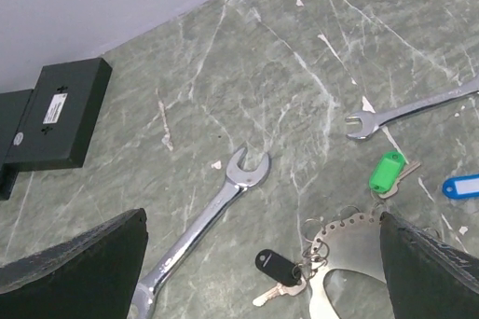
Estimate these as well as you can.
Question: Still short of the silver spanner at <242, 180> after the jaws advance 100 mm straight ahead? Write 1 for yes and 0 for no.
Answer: 1

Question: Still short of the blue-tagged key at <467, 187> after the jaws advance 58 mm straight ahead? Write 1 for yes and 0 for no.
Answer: 1

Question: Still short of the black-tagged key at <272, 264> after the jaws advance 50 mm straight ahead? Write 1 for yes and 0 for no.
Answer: 1

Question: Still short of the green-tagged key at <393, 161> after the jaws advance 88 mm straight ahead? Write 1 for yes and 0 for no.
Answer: 1

